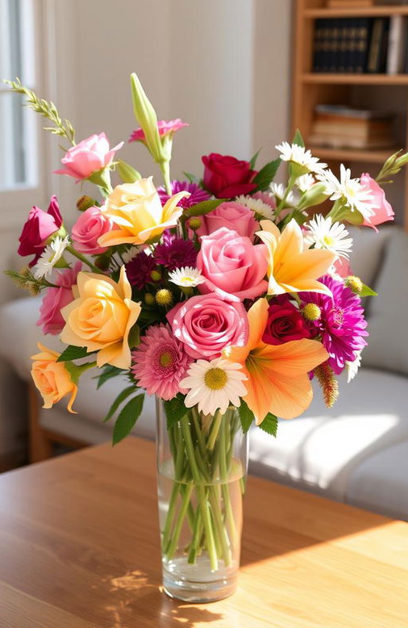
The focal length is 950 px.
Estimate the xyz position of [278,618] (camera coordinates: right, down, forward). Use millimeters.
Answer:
(90, 366, 1143)

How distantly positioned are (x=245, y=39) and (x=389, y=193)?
3.03ft

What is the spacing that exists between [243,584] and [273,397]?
13.2 inches

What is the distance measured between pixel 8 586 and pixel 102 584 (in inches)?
4.7

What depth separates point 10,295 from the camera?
3.54 m

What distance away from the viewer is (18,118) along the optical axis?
3563 millimetres

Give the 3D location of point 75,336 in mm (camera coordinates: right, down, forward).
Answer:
(-136, 23, 1007)

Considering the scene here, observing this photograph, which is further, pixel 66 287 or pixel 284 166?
pixel 284 166

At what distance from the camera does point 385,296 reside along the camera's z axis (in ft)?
9.96

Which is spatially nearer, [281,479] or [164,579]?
[164,579]

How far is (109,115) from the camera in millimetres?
3729

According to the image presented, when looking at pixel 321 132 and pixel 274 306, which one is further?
pixel 321 132

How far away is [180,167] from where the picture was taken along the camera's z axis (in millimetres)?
4014

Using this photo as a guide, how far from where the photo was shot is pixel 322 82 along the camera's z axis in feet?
13.2

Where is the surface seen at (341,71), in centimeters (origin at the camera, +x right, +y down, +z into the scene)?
(56, -98, 386)

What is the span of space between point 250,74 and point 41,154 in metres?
0.89

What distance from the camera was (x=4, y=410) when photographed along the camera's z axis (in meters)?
3.58

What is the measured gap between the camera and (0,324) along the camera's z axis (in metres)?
3.22

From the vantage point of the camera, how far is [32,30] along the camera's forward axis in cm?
343

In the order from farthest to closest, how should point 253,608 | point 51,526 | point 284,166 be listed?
point 284,166 → point 51,526 → point 253,608

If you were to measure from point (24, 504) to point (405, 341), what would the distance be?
177 centimetres

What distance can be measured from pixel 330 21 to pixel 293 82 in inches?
11.2

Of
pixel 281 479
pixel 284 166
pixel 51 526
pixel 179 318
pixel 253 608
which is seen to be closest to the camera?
pixel 179 318
